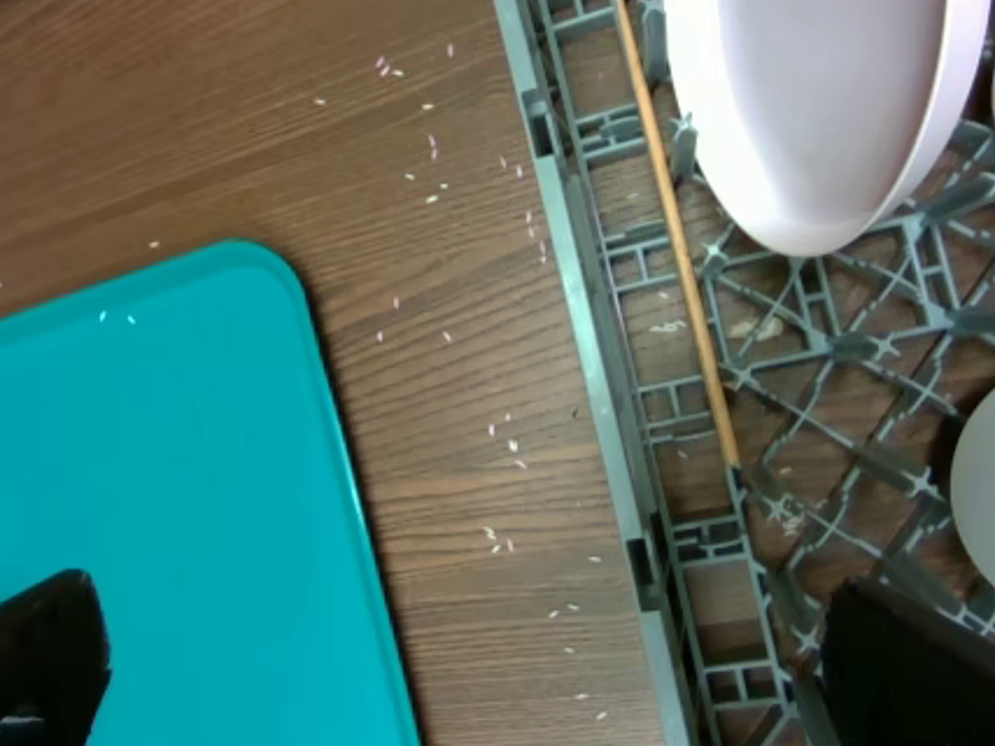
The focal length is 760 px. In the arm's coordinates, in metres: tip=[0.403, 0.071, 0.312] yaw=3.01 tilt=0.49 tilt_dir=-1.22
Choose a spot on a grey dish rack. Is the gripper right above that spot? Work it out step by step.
Grey dish rack: at (870, 336)
Spot straight below the gripper: (597, 427)
Gap right in the image ~ 0.121 m
Gap up in the image ~ 0.037 m
Image right, in the arm's axes = (cos(yaw), sin(yaw)) = (cos(3.01), sin(3.01)) = (-0.991, 0.131)
Image up, in the arm's axes = (-sin(yaw), cos(yaw)) = (-0.131, -0.991)
Move = gap right * image right + gap up * image up = 0.121 * (-0.991, 0.131) + 0.037 * (-0.131, -0.991) = (-0.125, -0.021) m
New position = tip + move = (0.403, 0.071) + (-0.125, -0.021) = (0.278, 0.050) m
Distance to move = sqrt((-0.125)**2 + (-0.021)**2) = 0.127 m
Lined up (within 0.02 m)? 0.127 >= 0.02, so no
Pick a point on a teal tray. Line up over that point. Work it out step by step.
Teal tray: at (133, 437)
Spot straight below the gripper: (597, 427)
Gap right in the image ~ -0.300 m
Gap up in the image ~ -0.027 m
Image right, in the arm's axes = (cos(yaw), sin(yaw)) = (cos(3.01), sin(3.01)) = (-0.991, 0.131)
Image up, in the arm's axes = (-sin(yaw), cos(yaw)) = (-0.131, -0.991)
Move = gap right * image right + gap up * image up = -0.300 * (-0.991, 0.131) + (-0.027) * (-0.131, -0.991) = (0.301, -0.013) m
New position = tip + move = (0.403, 0.071) + (0.301, -0.013) = (0.704, 0.058) m
Distance to move = sqrt(0.301**2 + (-0.013)**2) = 0.301 m
Lined up already (within 0.02 m)? 0.301 >= 0.02, so no
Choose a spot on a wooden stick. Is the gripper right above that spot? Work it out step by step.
Wooden stick: at (621, 5)
Spot straight below the gripper: (597, 427)
Gap right in the image ~ 0.005 m
Gap up in the image ~ 0.204 m
Image right, in the arm's axes = (cos(yaw), sin(yaw)) = (cos(3.01), sin(3.01)) = (-0.991, 0.131)
Image up, in the arm's axes = (-sin(yaw), cos(yaw)) = (-0.131, -0.991)
Move = gap right * image right + gap up * image up = 0.005 * (-0.991, 0.131) + 0.204 * (-0.131, -0.991) = (-0.032, -0.202) m
New position = tip + move = (0.403, 0.071) + (-0.032, -0.202) = (0.371, -0.131) m
Distance to move = sqrt((-0.032)**2 + (-0.202)**2) = 0.205 m
Lined up (within 0.02 m)? 0.205 >= 0.02, so no
